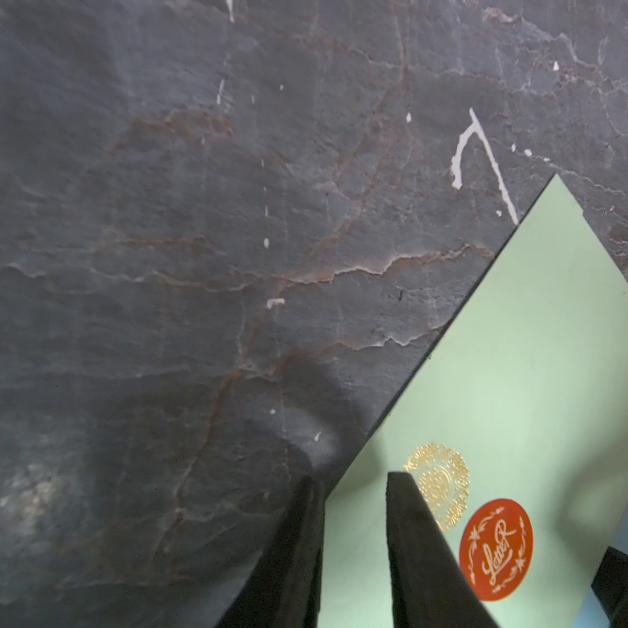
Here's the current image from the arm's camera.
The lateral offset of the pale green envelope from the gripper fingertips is 2.7 in to the right.
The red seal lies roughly 2.4 in from the fingertips.
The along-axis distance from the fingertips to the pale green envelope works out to 1.6 in.
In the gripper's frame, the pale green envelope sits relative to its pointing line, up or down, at 0.1 in up.
